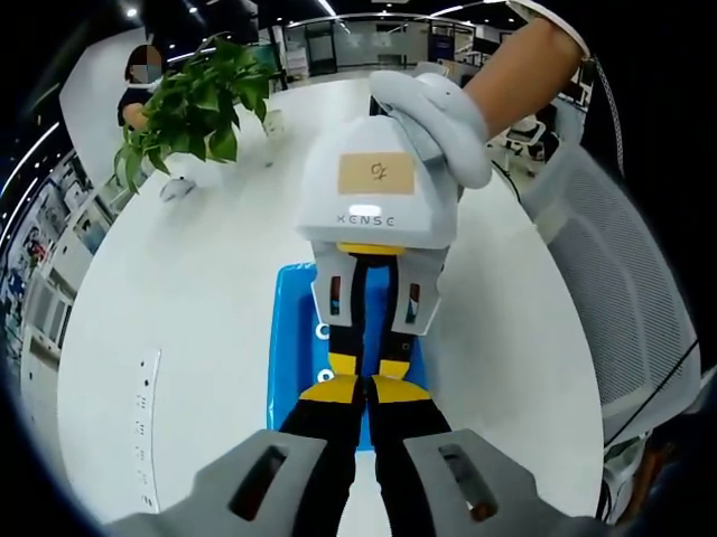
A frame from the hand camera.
From the camera's point of view, how much farther is the spot at (210, 131) than the spot at (467, 402) in cm?
Answer:
14.2 cm.
Range to the spot at (314, 78) in cm?
Answer:
423.7 cm.
what is distance of the spot at (213, 443) to the camera
Report lengths in cm.
Answer:
16.2 cm.
How far off is the spot at (400, 203) from whoever took this picture in cm?
Answer:
7.4 cm.
How far away does the spot at (250, 85) sit from the point where this was shot in cm?
Answer:
30.3 cm.
what depth is the spot at (551, 204) at
Report lengths in cm.
Answer:
30.2 cm.
